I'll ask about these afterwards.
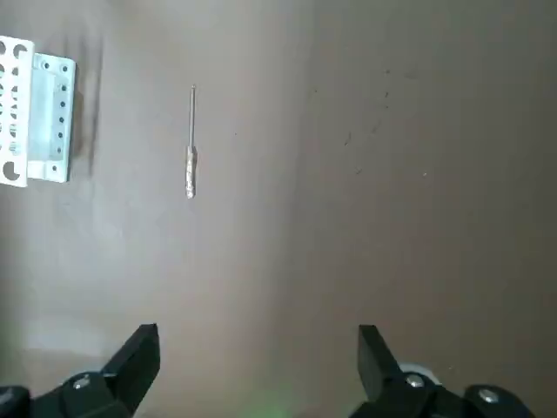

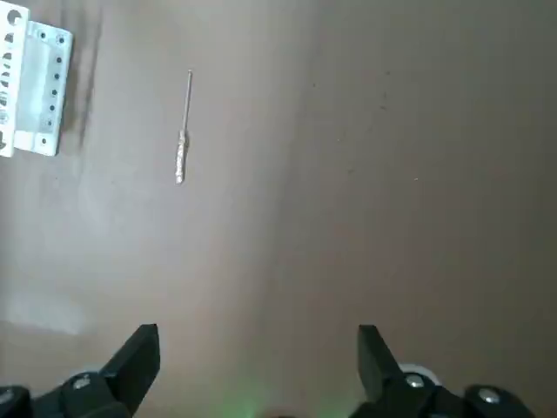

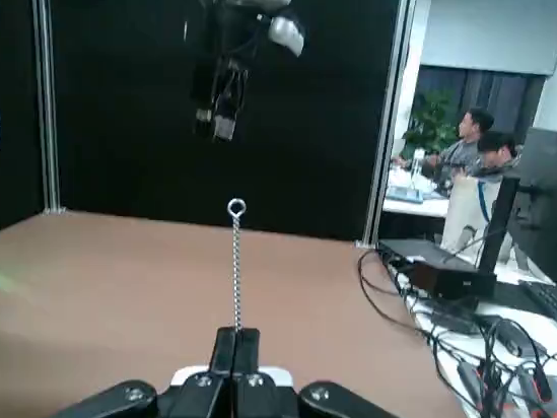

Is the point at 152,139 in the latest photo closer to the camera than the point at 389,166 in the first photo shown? No
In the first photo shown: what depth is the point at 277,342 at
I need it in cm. 63.6 centimeters
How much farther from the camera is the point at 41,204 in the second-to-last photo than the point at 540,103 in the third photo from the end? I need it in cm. 8.4 centimeters
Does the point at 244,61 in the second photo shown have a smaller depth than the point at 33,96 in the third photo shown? Yes
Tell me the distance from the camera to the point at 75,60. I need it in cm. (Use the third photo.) 124.8 centimeters
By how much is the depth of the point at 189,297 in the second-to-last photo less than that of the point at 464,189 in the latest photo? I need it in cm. 78.7 centimeters
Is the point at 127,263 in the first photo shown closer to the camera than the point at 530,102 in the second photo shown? No
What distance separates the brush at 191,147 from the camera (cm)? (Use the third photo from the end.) 59.5 centimeters
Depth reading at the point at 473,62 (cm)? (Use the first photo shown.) 54.2 centimeters
